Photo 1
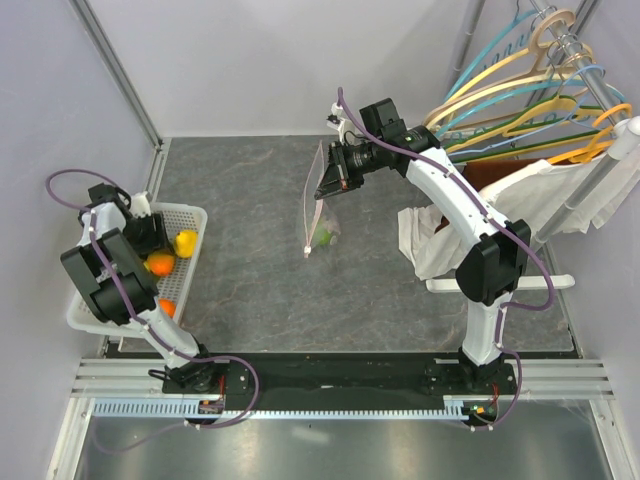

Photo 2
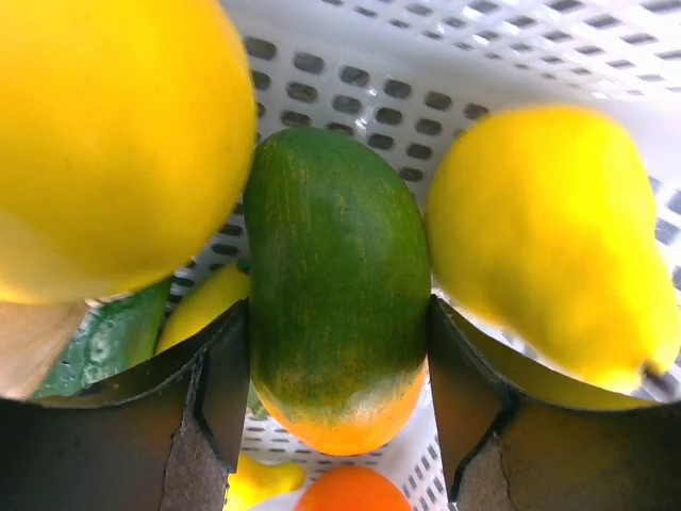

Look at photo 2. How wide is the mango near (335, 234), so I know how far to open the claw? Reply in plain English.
A grasp on the mango near (335, 234) requires a jaw opening of about 6 cm.
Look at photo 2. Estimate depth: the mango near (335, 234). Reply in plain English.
The picture puts the mango near (335, 234) at a depth of 12 cm.
